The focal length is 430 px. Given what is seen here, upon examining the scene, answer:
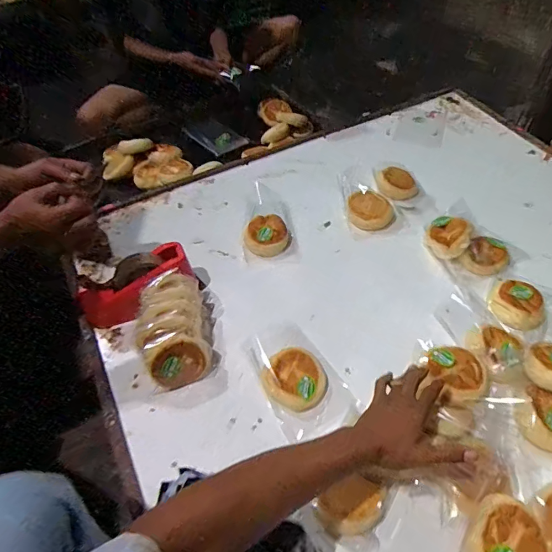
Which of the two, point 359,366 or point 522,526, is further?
point 359,366

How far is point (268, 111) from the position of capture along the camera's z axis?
139.6 centimetres

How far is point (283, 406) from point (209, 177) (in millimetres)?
635

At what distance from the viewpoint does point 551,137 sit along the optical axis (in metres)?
1.320

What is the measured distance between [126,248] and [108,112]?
564mm

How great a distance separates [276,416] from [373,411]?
16.9 centimetres

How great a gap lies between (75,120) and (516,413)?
123.0 centimetres

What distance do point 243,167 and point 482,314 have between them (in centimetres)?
66.0

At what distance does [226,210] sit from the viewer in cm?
99.9

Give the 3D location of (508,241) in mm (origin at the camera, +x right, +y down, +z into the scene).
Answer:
(505, -76, 908)

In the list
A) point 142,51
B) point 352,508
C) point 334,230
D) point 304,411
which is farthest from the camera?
point 142,51

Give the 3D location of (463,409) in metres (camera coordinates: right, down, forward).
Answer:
(0.280, 0.197, 0.635)

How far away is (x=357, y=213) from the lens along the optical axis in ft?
2.974

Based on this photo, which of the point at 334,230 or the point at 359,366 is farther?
the point at 334,230

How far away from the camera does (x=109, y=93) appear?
4.042 feet

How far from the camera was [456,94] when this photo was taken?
125.3 cm

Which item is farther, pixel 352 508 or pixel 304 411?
pixel 304 411

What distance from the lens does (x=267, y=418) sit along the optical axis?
0.680 meters

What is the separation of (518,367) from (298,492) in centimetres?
43.0

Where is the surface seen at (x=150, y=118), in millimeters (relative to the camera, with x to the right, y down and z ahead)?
(-398, -502, 1365)

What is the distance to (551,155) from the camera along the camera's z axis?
107.1 cm

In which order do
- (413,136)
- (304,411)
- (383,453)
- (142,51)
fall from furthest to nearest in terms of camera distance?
(142,51) > (413,136) > (304,411) > (383,453)

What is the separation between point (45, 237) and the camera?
0.739 meters
